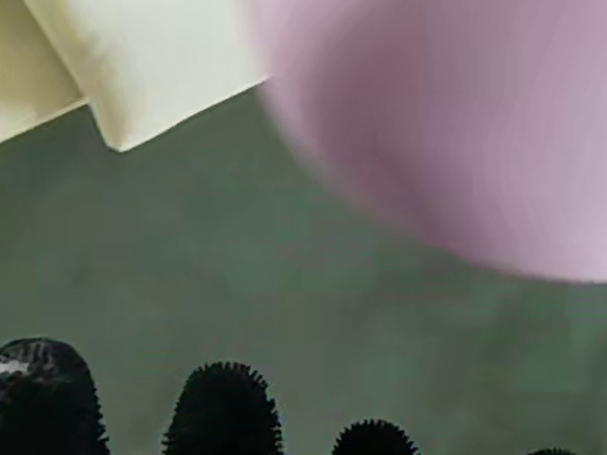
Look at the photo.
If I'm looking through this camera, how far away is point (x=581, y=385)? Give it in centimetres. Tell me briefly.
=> Relative to the camera, point (x=581, y=385) sits at a depth of 72.4 centimetres.
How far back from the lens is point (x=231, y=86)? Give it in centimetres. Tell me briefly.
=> Point (x=231, y=86) has a depth from the camera of 66.7 centimetres.
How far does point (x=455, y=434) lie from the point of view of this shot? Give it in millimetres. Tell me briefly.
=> The distance between the lens and point (x=455, y=434) is 687 millimetres.
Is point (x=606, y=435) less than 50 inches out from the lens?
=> yes
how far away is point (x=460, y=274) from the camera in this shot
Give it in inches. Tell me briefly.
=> Point (x=460, y=274) lies at roughly 28.3 inches from the camera.
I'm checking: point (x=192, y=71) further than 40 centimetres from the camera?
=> yes
